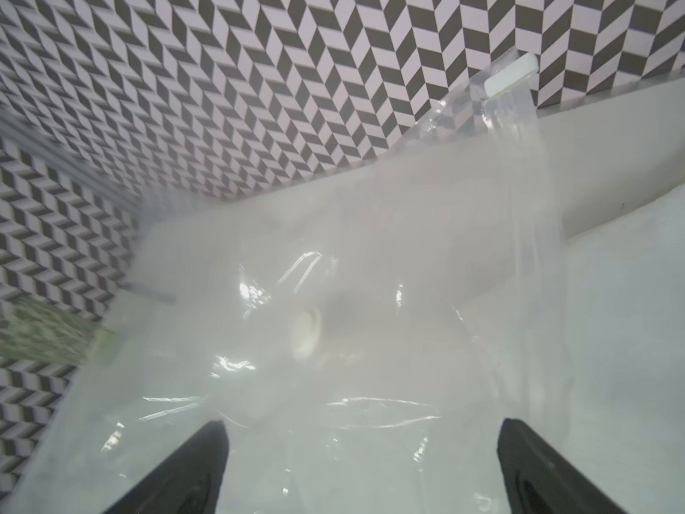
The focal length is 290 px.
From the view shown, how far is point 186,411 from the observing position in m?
0.343

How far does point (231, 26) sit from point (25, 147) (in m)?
0.491

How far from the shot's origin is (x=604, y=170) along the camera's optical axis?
269 mm

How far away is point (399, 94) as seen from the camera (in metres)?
0.356

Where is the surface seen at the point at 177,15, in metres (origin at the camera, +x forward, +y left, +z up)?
(0.307, 0.182, 0.247)

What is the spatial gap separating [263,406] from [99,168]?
0.577 m

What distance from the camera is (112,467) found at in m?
0.358

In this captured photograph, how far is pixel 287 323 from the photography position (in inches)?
13.34

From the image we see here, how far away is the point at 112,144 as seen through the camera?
49.1cm

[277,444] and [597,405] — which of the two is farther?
[277,444]

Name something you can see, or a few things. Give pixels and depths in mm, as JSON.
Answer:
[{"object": "bag", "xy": [360, 356], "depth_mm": 286}]

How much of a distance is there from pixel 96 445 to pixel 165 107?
46.8cm

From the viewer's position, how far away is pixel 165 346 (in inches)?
16.37

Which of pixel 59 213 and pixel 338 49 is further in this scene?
pixel 59 213

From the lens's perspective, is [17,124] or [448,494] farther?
[17,124]

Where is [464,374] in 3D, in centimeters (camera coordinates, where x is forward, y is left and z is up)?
(24.1, -9.9, -9.0)

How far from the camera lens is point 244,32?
0.316m

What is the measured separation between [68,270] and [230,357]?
1.498 feet
